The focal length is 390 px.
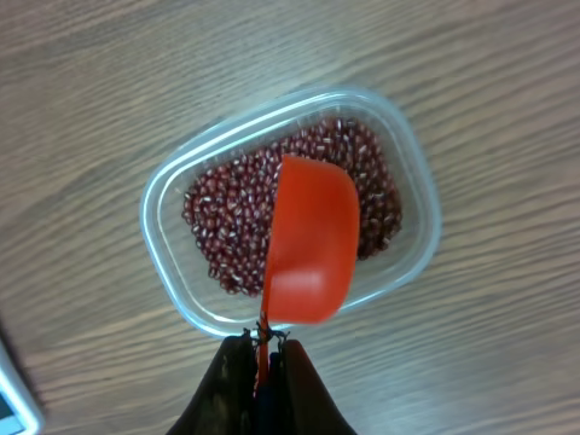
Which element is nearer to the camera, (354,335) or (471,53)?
(471,53)

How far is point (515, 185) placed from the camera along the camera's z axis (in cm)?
27.5

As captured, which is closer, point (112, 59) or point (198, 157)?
point (198, 157)

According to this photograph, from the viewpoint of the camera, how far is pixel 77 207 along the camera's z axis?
0.293m

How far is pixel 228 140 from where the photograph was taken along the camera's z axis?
8.39 inches

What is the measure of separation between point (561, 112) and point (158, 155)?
27.9 centimetres

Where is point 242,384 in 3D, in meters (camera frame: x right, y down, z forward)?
(-0.008, 0.029, 0.068)

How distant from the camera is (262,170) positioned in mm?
256

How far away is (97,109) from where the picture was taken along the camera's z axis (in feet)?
0.923

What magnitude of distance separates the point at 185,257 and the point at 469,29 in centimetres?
24.0

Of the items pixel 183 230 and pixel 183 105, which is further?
pixel 183 105

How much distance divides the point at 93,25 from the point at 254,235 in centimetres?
19.0

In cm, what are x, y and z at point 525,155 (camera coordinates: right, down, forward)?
(16.0, -4.2, 27.1)

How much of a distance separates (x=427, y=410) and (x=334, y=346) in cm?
8.7

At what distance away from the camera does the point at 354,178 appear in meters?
0.244

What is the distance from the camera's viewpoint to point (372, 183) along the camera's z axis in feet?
0.796

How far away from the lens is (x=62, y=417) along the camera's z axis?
0.320m
